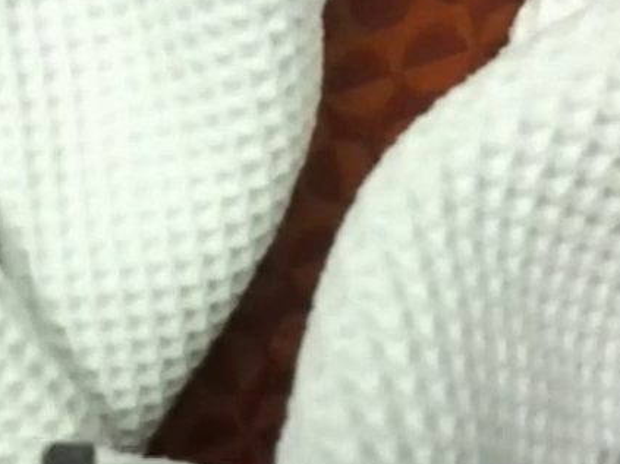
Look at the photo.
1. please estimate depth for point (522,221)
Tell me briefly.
In this image, the depth of point (522,221) is roughly 0.15 meters.
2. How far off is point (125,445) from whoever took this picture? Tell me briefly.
Point (125,445) is at a depth of 0.20 meters.
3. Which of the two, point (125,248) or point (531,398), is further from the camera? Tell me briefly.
Between point (125,248) and point (531,398), the greater distance from the camera belongs to point (125,248).
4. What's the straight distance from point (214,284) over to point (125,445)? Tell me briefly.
A straight line from point (214,284) to point (125,445) would be 0.04 meters long.
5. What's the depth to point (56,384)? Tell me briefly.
The camera is separated from point (56,384) by 0.19 meters.
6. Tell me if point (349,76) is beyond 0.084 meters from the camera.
yes
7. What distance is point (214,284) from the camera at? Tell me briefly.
From the lens, point (214,284) is about 0.19 meters away.
